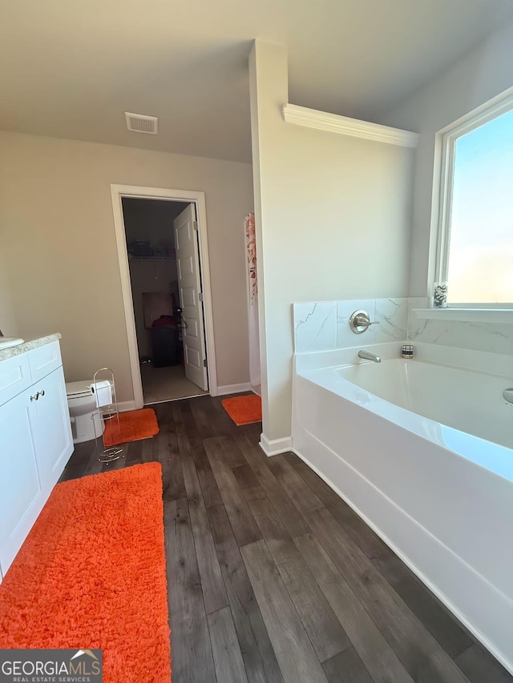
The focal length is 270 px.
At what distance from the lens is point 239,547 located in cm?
116

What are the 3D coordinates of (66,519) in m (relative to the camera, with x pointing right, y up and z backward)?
(-0.93, -0.88, -1.33)

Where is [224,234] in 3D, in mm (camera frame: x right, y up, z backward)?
(-335, 1135, -2840)

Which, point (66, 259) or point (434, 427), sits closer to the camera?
point (434, 427)

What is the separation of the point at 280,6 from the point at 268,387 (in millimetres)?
2010

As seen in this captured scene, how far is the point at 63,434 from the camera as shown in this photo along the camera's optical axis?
1.76m

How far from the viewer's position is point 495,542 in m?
0.78

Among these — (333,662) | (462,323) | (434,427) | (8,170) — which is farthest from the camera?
(8,170)

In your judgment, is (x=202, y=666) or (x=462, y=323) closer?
(x=202, y=666)

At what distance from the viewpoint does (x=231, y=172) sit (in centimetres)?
279

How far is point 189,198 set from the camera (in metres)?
2.66

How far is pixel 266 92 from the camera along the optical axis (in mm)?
1534

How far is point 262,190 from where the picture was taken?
1587 millimetres

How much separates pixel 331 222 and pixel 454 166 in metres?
0.95

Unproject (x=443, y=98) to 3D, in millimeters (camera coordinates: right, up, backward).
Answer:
(1241, 1616, -1782)

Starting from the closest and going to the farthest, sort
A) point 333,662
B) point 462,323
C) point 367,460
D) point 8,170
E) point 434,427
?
point 333,662 → point 434,427 → point 367,460 → point 462,323 → point 8,170

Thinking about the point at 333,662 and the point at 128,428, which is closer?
the point at 333,662

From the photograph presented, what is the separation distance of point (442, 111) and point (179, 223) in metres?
2.56

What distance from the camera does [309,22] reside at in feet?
4.64

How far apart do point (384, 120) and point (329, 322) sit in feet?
5.91

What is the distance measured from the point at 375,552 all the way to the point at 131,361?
7.98 ft

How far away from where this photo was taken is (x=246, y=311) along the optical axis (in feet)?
9.96

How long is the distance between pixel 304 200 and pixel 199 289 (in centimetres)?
150
